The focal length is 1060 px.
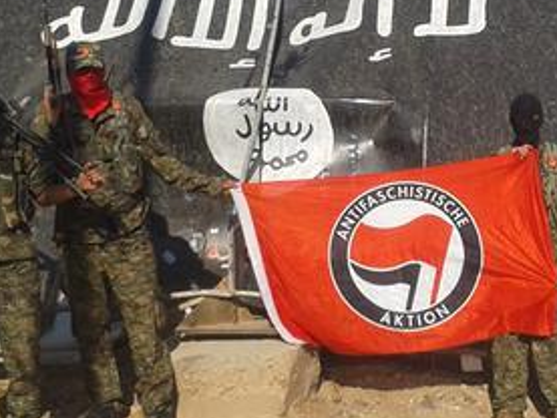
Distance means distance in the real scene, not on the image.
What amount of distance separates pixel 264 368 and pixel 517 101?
5.83 feet

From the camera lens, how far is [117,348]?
5779 millimetres

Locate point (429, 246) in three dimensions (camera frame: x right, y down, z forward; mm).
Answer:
(740, 182, 5171)

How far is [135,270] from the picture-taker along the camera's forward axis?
4.99 meters

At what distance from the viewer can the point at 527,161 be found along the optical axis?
16.4ft

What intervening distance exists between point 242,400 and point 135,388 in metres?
0.50

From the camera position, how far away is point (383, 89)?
6.11 m

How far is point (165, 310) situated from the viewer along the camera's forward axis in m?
5.61

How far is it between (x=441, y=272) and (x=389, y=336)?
41 cm

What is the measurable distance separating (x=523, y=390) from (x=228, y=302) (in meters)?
1.69

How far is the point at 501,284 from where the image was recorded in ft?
16.6

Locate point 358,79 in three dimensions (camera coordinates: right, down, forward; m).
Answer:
(0.47, -0.76, 6.17)

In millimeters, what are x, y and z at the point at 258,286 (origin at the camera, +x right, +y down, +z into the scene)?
(-100, 394, 5447)

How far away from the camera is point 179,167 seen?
513 centimetres

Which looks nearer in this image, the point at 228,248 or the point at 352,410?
the point at 352,410

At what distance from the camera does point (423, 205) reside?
5172mm

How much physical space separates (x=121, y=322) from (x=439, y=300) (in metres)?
1.60

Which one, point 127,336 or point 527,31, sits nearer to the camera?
point 127,336

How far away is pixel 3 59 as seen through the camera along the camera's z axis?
6.52m

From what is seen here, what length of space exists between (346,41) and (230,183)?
1.48m

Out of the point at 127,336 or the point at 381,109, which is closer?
the point at 127,336
